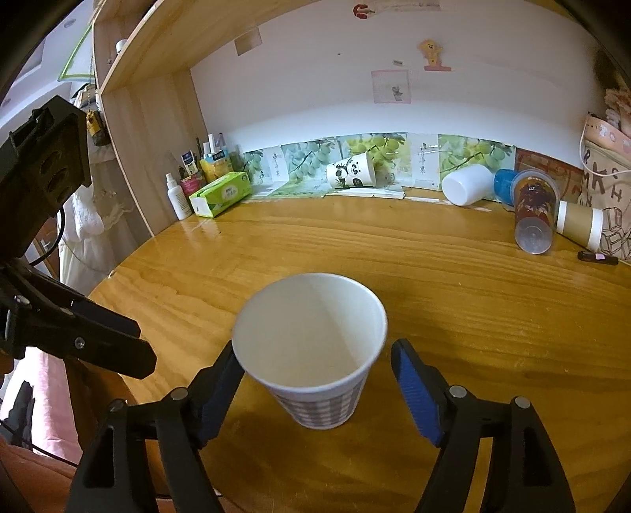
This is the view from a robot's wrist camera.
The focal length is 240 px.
Is distance camera to the spot at (404, 359) smaller than 6 centimetres?
A. No B. Yes
A.
Estimate the camera's range to the spot at (362, 324).
A. 11.2 centimetres B. 16.8 centimetres
A.
what is distance of the spot at (204, 97) to the camera
A. 78.1 centimetres B. 49.8 centimetres
B.
Which of the spot at (150, 119) and the spot at (498, 249) is the camera farther from?
A. the spot at (150, 119) B. the spot at (498, 249)
A.
How far does the spot at (434, 201) lie from the point of view of this shot?
A. 35.9 centimetres B. 69.6 centimetres
A.
How far into the scene is the spot at (193, 99), counting from the camera?
A. 49.4 centimetres B. 25.6 centimetres
A.
